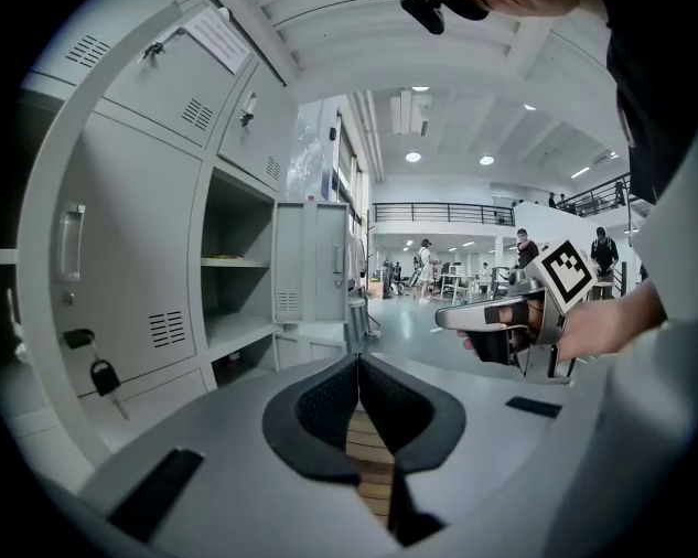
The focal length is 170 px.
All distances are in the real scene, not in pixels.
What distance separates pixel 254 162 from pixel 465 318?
1.990 feet

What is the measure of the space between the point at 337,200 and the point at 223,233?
303.7 cm

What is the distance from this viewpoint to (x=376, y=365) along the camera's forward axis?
8.8cm

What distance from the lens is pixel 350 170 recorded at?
14.423ft

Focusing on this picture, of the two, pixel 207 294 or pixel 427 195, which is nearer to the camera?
pixel 207 294

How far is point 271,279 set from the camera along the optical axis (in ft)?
1.733

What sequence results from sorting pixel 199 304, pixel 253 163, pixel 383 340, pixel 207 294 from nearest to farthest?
pixel 199 304 < pixel 253 163 < pixel 207 294 < pixel 383 340

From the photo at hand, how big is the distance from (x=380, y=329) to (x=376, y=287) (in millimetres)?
2385

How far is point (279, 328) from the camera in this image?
56.6cm

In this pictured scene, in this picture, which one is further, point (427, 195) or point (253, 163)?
point (427, 195)

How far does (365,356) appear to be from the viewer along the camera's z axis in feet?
0.322

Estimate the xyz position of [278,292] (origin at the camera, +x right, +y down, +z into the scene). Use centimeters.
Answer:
(-24.4, 4.8, 55.1)

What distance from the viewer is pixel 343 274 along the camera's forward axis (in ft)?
1.879

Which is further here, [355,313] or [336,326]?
[355,313]

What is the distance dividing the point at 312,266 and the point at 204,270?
53.2 cm

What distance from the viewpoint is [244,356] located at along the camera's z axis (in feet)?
2.099

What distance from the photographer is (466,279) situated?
4441mm

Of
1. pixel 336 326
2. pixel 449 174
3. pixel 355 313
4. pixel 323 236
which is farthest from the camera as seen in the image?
pixel 449 174

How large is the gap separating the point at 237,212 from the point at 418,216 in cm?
641.0

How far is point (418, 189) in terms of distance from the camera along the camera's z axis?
569.1cm

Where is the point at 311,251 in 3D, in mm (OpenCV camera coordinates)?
(-126, -91, 548)

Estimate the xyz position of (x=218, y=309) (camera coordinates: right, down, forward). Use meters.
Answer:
(-0.597, 0.142, 0.651)

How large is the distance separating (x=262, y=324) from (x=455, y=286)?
16.132 feet
